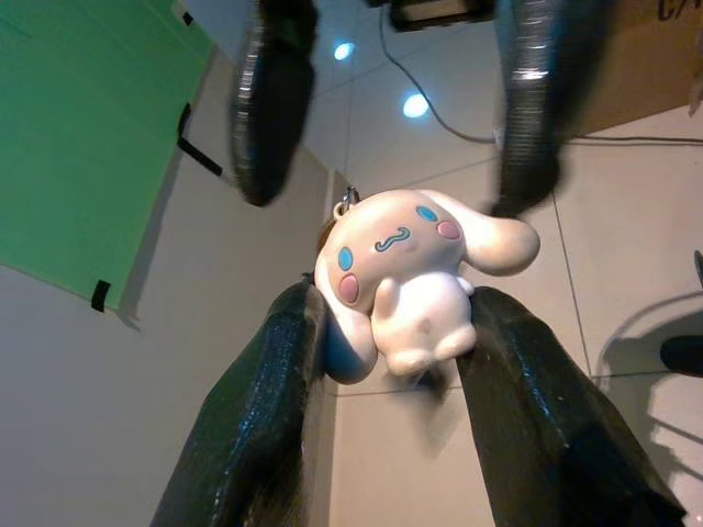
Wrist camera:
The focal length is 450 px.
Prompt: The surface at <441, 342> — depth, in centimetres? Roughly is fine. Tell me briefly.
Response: The depth of the surface at <441, 342> is 9 centimetres.

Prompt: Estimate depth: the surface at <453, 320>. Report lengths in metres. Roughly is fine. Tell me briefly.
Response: The camera is separated from the surface at <453, 320> by 0.09 metres.

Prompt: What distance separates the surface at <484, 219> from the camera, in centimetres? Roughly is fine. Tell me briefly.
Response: Along the camera's viewing axis, the surface at <484, 219> is 10 centimetres out.

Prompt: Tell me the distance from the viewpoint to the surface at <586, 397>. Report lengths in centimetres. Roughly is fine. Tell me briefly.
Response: The surface at <586, 397> has a depth from the camera of 6 centimetres.

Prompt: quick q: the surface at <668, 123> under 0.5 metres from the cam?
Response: No

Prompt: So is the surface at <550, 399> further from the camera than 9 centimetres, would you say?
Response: No

